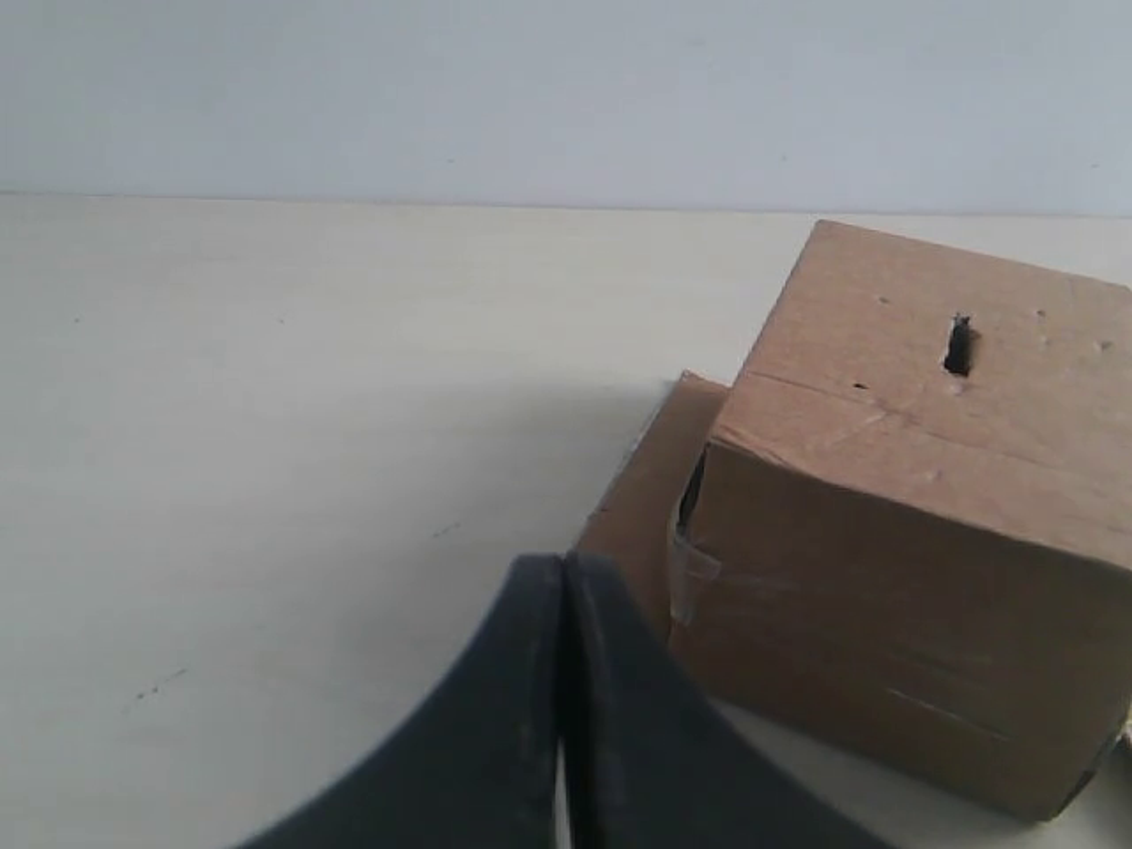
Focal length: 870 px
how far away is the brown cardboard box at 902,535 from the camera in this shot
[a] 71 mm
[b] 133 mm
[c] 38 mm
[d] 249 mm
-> [d]
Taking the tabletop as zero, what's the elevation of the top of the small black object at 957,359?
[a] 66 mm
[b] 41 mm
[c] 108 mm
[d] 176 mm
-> [c]
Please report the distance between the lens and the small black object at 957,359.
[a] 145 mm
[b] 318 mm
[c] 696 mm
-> [b]
